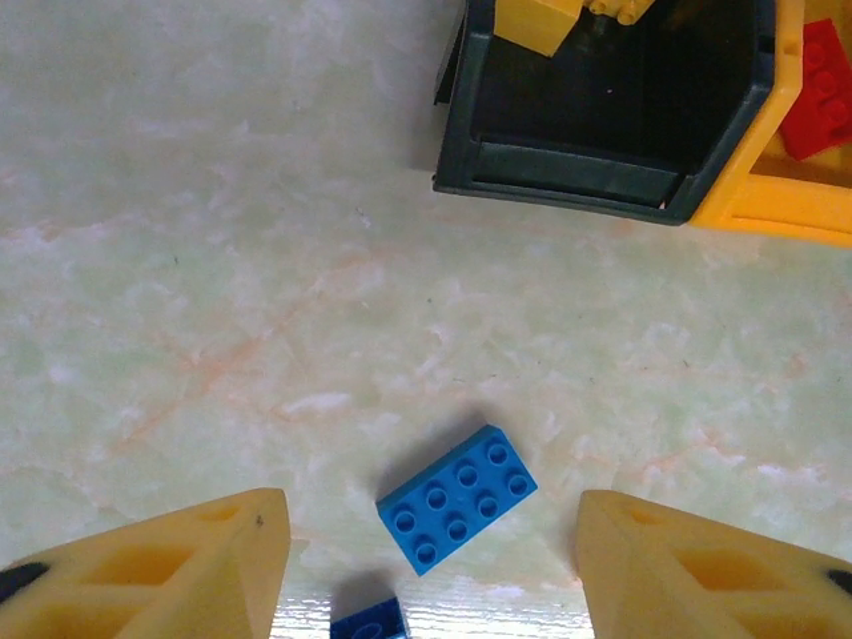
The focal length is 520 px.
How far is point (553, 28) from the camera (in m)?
0.246
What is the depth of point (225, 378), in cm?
23.1
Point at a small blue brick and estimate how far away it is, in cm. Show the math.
Location: (481, 479)
Endpoints: (396, 541), (517, 455)
Span in the image = sqrt((517 - 396)^2 + (541 - 455)^2) = 148 px
Actual span: about 6.4 cm
Distance from the camera = focal length * actual span / span in the image = 520 * 6.4 / 148 = 22.5 cm
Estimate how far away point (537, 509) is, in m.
0.249
